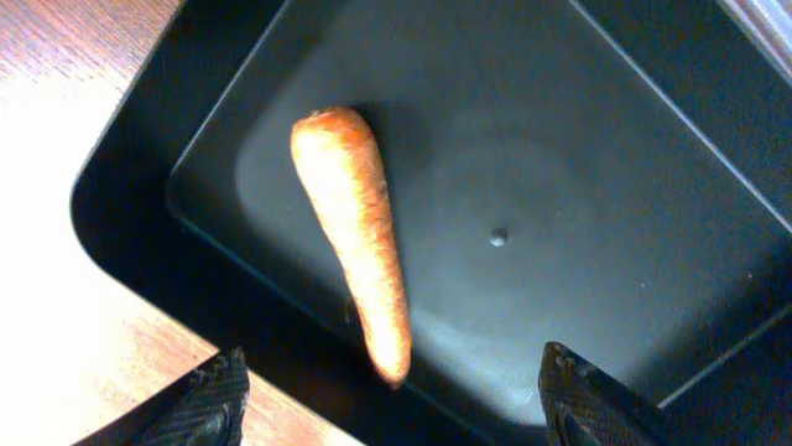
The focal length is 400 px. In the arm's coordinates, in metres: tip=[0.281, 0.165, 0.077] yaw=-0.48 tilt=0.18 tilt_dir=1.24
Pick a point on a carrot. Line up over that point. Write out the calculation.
Carrot: pixel (337, 159)
Where the gripper would land: (400, 260)
Offset right in the image ≈ -0.021 m
Offset up in the image ≈ 0.043 m
Image right, in the arm's axes = (cos(yaw), sin(yaw)) = (cos(-0.48), sin(-0.48)) = (0.887, -0.462)
Image up, in the arm's axes = (-sin(yaw), cos(yaw)) = (0.462, 0.887)
Move = offset right * image right + offset up * image up = -0.021 * (0.887, -0.462) + 0.043 * (0.462, 0.887) = (0.001, 0.048) m
Target = tip + move = (0.281, 0.165) + (0.001, 0.048) = (0.282, 0.213) m
Distance to move = sqrt(0.001^2 + 0.048^2) = 0.048 m
Lined up before the move (within 0.02 m)? 0.048 >= 0.02, so no
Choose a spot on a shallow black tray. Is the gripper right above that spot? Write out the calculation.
Shallow black tray: pixel (582, 125)
Where the gripper would land: (400, 260)
Offset right in the image ≈ 0.072 m
Offset up in the image ≈ 0.054 m
Image right, in the arm's axes = (cos(yaw), sin(yaw)) = (cos(-0.48), sin(-0.48)) = (0.887, -0.462)
Image up, in the arm's axes = (-sin(yaw), cos(yaw)) = (0.462, 0.887)
Move = offset right * image right + offset up * image up = 0.072 * (0.887, -0.462) + 0.054 * (0.462, 0.887) = (0.089, 0.015) m
Target = tip + move = (0.281, 0.165) + (0.089, 0.015) = (0.370, 0.180) m
Distance to move = sqrt(0.089^2 + 0.015^2) = 0.090 m
Lined up (within 0.02 m)? 0.090 >= 0.02, so no
